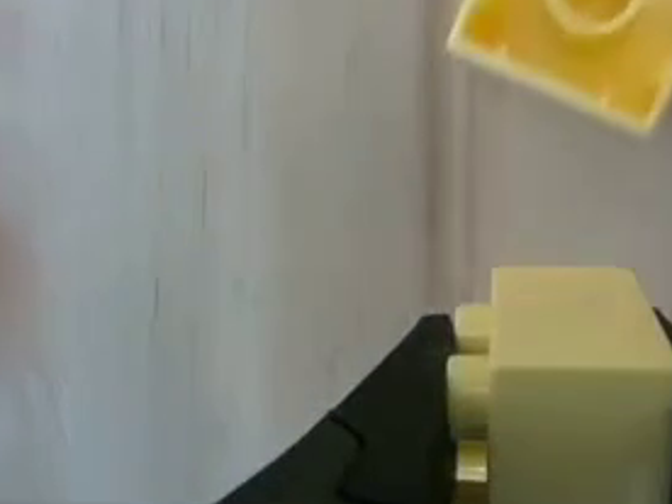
Prompt: Checking: how far is the pale yellow brick located at (573, 400) from my camera right now?
Response: 7.7 centimeters.

Prompt: Checking: how far is the surface at (244, 493) from my camera right now?
Response: 6.4 centimeters.

Prompt: Checking: how far is the surface at (536, 164) from my camera right now?
Response: 13.0 centimeters.

Prompt: Checking: how far is the surface at (556, 493) from my camera right now?
Response: 7.9 centimeters.

Prompt: Checking: how far is the surface at (10, 290) from my camera right now?
Response: 16.9 centimeters.

